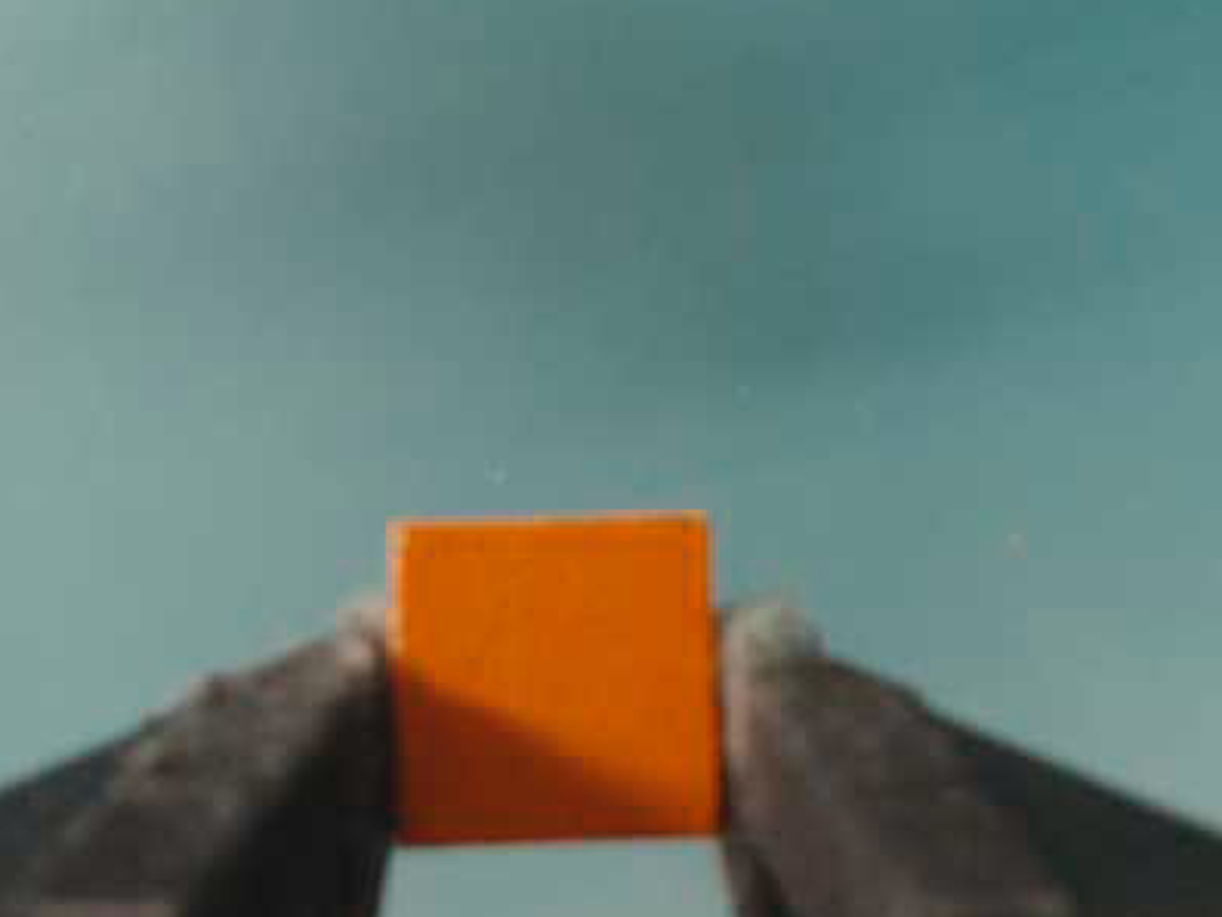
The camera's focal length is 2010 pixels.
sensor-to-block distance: 5.8 inches
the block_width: 0.9 inches
